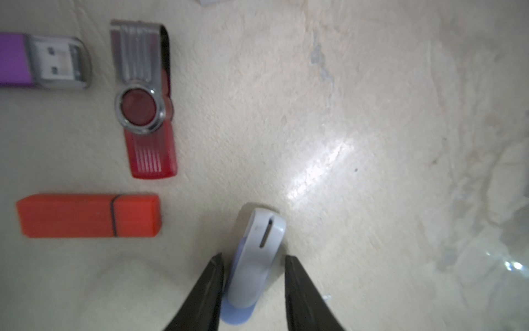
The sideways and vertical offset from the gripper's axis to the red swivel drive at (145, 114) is 42 millimeters to the left and 71 millimeters up.
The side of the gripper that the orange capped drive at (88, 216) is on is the left.
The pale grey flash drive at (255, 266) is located 13 millimeters from the end effector's fingertips.
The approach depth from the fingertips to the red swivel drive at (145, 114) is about 8 millimeters.
